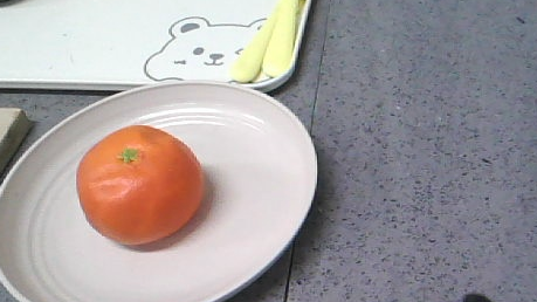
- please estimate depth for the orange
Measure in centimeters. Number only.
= 32.8
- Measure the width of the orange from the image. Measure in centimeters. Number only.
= 7.0
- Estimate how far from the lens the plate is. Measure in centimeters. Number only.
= 37.4
